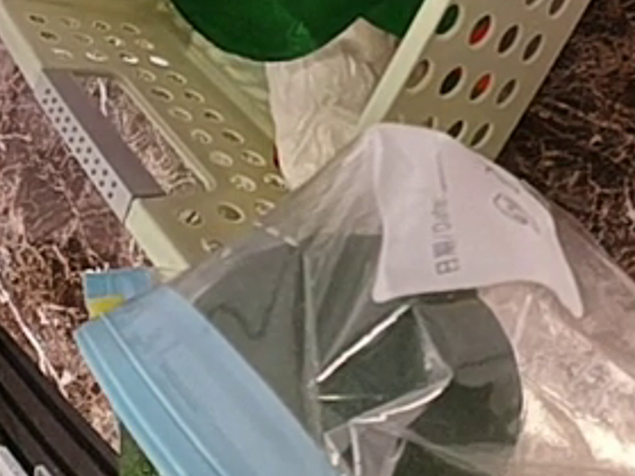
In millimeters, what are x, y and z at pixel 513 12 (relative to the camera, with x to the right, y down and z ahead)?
(49, -56, 184)

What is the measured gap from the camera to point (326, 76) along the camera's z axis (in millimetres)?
221

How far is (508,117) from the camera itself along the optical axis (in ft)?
0.732

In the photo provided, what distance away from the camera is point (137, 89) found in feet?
0.951

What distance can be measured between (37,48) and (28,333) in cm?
23.1

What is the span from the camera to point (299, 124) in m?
0.230

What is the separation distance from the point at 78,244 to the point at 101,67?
14.8cm

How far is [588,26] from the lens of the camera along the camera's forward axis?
21.9 centimetres

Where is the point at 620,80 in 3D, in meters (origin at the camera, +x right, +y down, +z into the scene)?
(0.088, -0.045, 0.213)

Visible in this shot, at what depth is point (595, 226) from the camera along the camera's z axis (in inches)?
8.70

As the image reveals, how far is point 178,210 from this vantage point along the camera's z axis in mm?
237

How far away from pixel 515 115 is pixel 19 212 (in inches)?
13.38

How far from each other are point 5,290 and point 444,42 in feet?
1.291

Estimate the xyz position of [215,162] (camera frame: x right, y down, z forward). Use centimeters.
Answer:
(-3.6, -2.6, 27.0)

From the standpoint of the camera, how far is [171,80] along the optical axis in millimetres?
310

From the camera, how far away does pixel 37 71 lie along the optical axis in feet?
0.899
